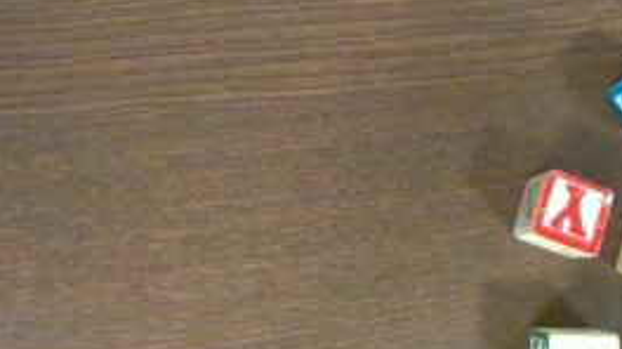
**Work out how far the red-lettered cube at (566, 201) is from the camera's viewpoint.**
About 33.1 cm.

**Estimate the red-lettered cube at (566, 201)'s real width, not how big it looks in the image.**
About 3.7 cm.

